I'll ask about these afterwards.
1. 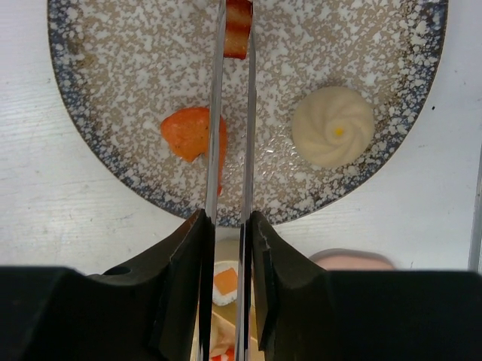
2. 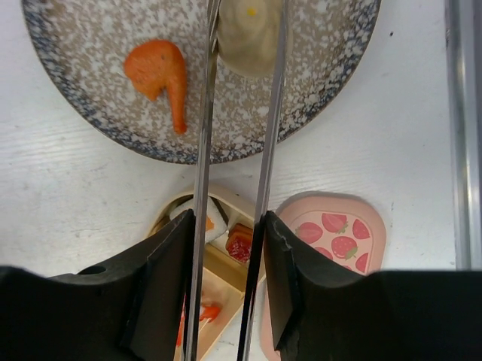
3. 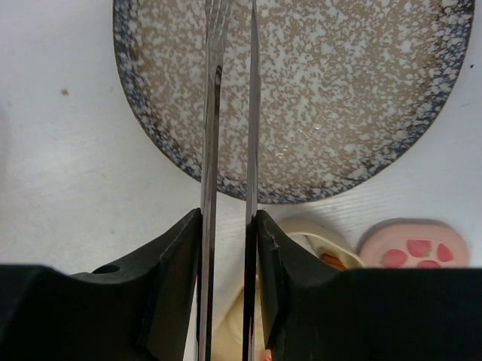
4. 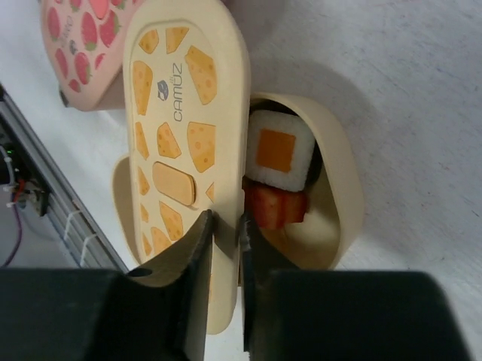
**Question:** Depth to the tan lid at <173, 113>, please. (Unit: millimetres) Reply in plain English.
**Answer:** About 151 mm from the camera.

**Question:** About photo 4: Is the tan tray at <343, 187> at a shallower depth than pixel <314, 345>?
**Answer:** no

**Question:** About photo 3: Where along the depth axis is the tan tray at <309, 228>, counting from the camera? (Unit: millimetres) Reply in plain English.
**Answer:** Estimated at 251 mm.

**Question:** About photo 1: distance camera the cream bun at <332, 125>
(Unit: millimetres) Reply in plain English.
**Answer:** Around 201 mm.

